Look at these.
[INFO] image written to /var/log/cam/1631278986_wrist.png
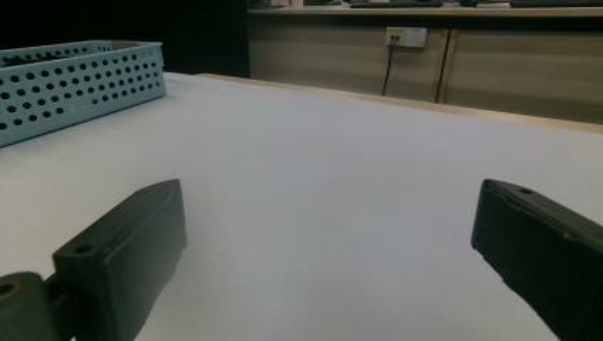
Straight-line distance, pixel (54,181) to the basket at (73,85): 17.2 cm.
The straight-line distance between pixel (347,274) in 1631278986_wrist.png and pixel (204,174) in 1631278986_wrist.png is 17.3 cm.
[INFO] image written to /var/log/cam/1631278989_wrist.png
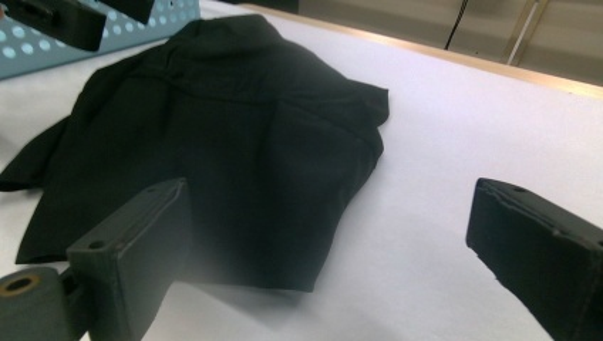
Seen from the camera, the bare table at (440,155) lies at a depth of 22.3 cm.
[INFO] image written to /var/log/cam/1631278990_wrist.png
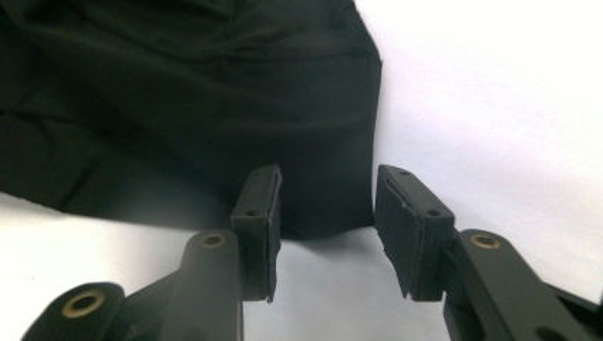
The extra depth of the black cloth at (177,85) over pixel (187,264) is 10.3 cm.
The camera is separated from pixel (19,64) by 17.4 cm.
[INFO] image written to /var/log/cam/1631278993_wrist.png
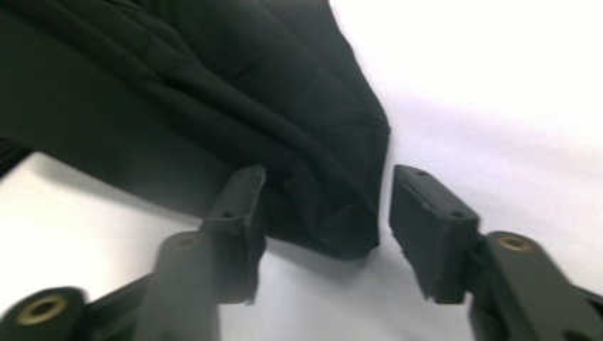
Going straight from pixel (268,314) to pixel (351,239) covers 4.6 cm.
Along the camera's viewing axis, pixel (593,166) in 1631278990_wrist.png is 13.7 cm out.
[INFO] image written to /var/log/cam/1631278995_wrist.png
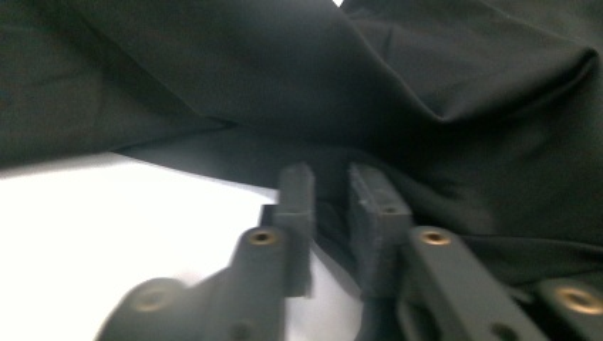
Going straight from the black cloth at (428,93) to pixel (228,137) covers 8.9 cm.
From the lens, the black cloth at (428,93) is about 13.6 cm away.
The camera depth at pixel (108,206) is 12.4 cm.
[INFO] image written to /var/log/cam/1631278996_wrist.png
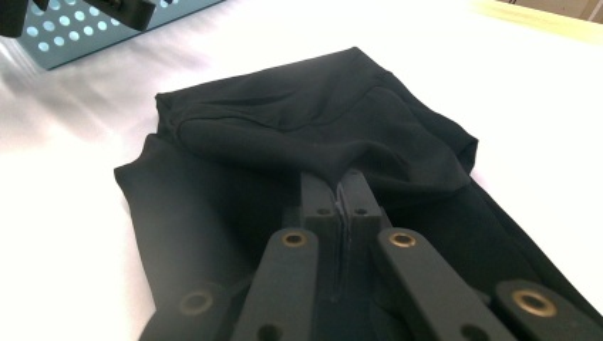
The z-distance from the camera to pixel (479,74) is 27.2 cm.
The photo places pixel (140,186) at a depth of 19.6 cm.
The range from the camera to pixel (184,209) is 18.5 cm.
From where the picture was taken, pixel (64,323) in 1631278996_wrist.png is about 15.7 cm away.
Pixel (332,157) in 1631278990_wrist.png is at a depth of 13.2 cm.
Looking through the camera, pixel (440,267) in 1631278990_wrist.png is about 7.0 cm away.
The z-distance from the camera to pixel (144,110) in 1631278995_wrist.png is 13.0 cm.
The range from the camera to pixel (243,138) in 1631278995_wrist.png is 12.4 cm.
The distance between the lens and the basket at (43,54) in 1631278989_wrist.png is 31.5 cm.
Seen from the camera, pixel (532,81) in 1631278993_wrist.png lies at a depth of 16.3 cm.
